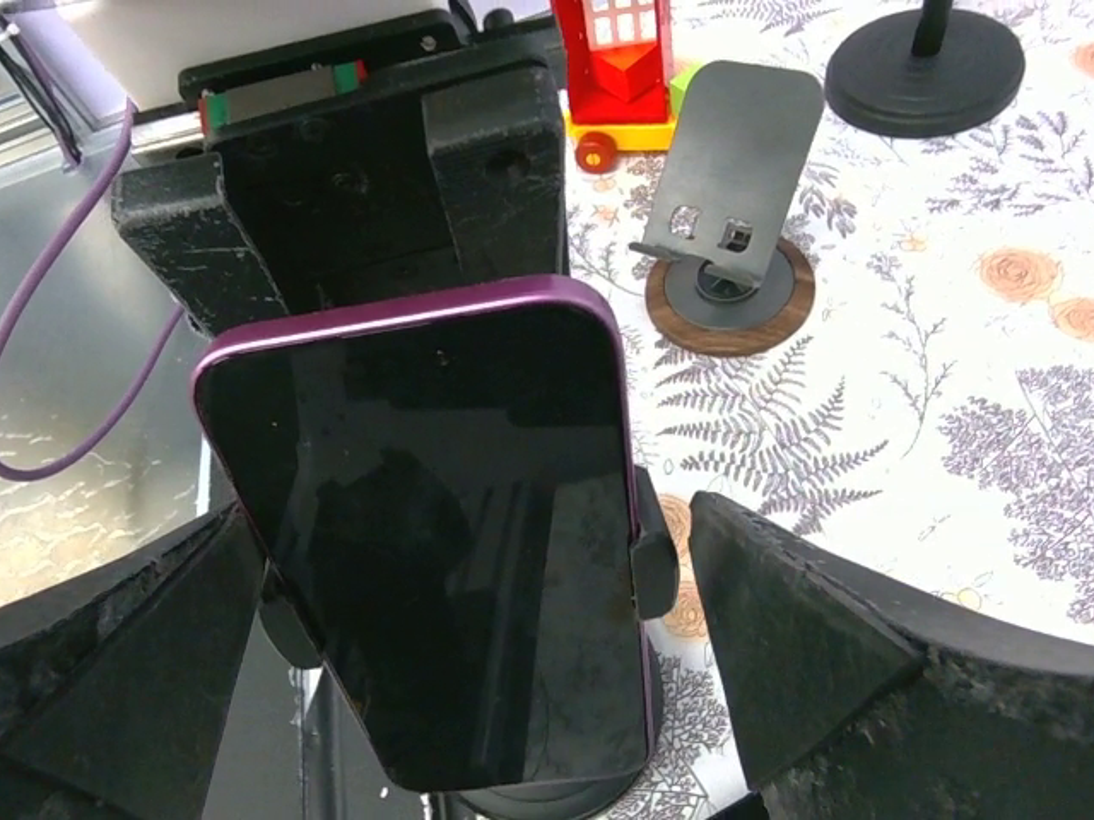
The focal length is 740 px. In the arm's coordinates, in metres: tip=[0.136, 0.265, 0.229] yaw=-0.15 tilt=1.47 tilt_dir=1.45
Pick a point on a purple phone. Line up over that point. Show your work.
Purple phone: pixel (416, 426)
Where the gripper would land: (476, 509)
Offset right in the picture ≈ -0.001 m
Offset up in the picture ≈ -0.001 m
Picture right, in the arm's axes = (cos(yaw), sin(yaw)) = (cos(-0.15), sin(-0.15)) = (0.989, -0.149)
Picture up, in the arm's axes = (-sin(yaw), cos(yaw)) = (0.149, 0.989)
Move = offset right × picture right + offset up × picture up = -0.001 × (0.989, -0.149) + (-0.001) × (0.149, 0.989) = (-0.001, -0.001) m
Target = tip + move = (0.136, 0.265) + (-0.001, -0.001) = (0.135, 0.264) m
Distance to move = √((-0.001)² + (-0.001)²) = 0.001 m
Lined up already (within 0.02 m)? 0.001 < 0.02, so yes
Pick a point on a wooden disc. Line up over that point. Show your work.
Wooden disc: pixel (717, 342)
Where the gripper would land: (476, 509)
Offset right in the picture ≈ 0.078 m
Offset up in the picture ≈ 0.195 m
Picture right, in the arm's axes = (cos(yaw), sin(yaw)) = (cos(-0.15), sin(-0.15)) = (0.989, -0.149)
Picture up, in the arm's axes = (-sin(yaw), cos(yaw)) = (0.149, 0.989)
Move = offset right × picture right + offset up × picture up = 0.078 × (0.989, -0.149) + 0.195 × (0.149, 0.989) = (0.106, 0.181) m
Target = tip + move = (0.136, 0.265) + (0.106, 0.181) = (0.242, 0.446) m
Distance to move = √(0.106² + 0.181²) = 0.210 m
Lined up already (within 0.02 m)? 0.210 ≥ 0.02, so no
